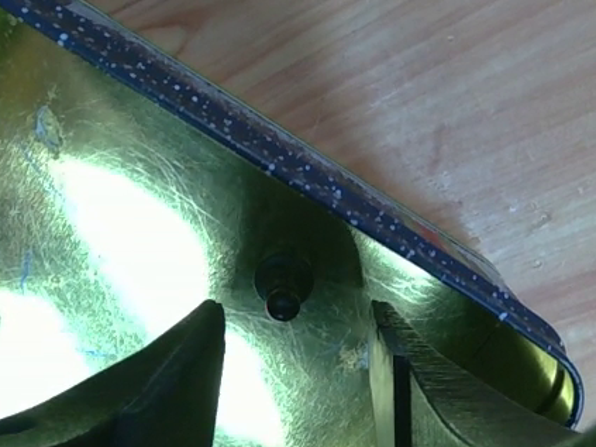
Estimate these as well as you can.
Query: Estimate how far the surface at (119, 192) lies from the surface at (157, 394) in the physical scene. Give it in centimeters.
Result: 8.3 centimeters
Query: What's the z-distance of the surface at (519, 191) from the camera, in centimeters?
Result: 16.1 centimeters
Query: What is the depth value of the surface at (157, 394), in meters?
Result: 0.088 meters
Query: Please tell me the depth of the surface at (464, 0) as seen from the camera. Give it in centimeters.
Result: 14.9 centimeters
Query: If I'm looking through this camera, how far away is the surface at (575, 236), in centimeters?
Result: 16.4 centimeters
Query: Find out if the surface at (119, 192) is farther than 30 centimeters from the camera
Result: no
